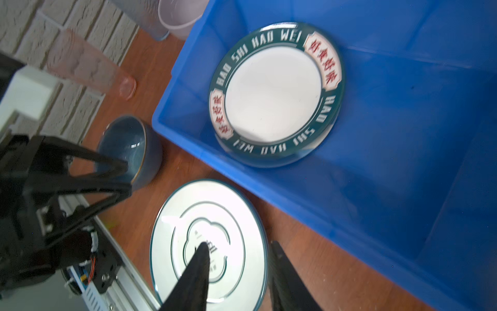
wrist-cam fingertip alignment to the lettered plate at x=277, y=89 ... Right 6.3 cm, then up 4.7 cm
the dark blue bowl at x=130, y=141 lateral position vs fingertips ... Left 22.4 cm
the dark blue bowl observed depth ... 36.8 cm
fingertip-to-plastic bin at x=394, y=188 distance ... 21.5 cm
depth to the lettered plate at x=277, y=89 ... 26.9 cm
